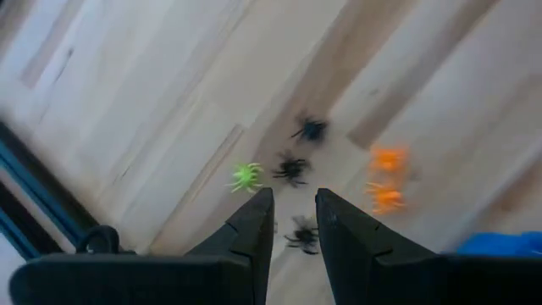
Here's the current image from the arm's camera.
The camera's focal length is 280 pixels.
### How far from the camera would you say the spot at pixel <80, 147> is?
(A) 11 inches (B) 39 inches (C) 17 inches (D) 26 inches
A

### Let me know the depth of the spot at pixel <400, 27>.
(A) 8 inches (B) 5 inches
A

### Next: the spot at pixel <115, 196> or the spot at pixel <384, 219>, which is closer to the camera?
(A) the spot at pixel <115, 196> (B) the spot at pixel <384, 219>
B

### Estimate the distance from the camera to the spot at pixel <99, 32>.
(A) 17 inches (B) 11 inches
B

### How much distance separates the camera from the spot at pixel <447, 186>?
(A) 12 inches (B) 5 inches (C) 8 inches
C

